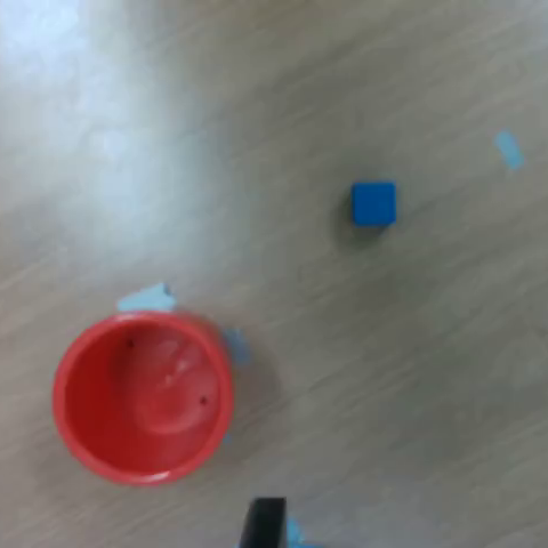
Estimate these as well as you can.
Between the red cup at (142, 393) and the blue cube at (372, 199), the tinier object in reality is the blue cube.
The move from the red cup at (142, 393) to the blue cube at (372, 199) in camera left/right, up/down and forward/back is 14.6 cm to the right, 12.2 cm up and 2.3 cm back.
